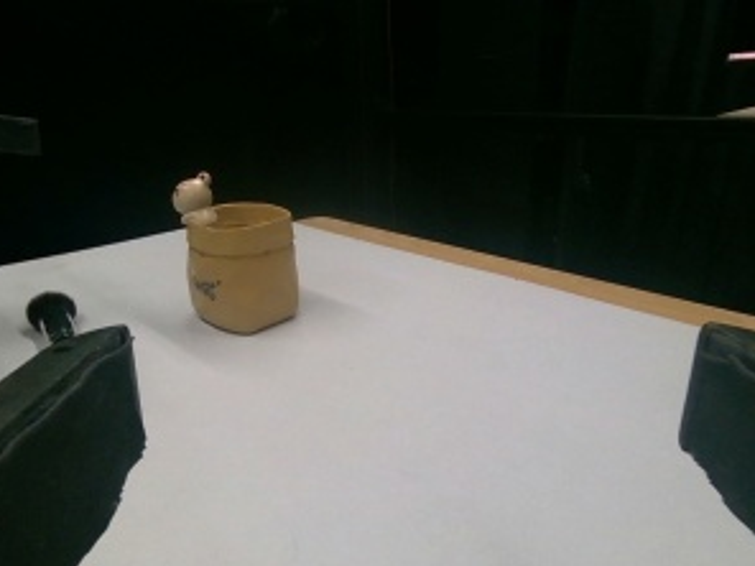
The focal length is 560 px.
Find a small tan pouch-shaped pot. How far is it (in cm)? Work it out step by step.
Position in the image: (241, 248)
Edges: (187, 267), (294, 267)
Size in pixels = 294 - 187 = 107 px
True size: about 7.5 cm
Distance = focal length * true size / size in pixels = 560 * 7.5 / 107 = 39.3 cm
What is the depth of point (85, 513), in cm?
7.4
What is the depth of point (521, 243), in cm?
159.3
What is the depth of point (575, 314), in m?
0.41
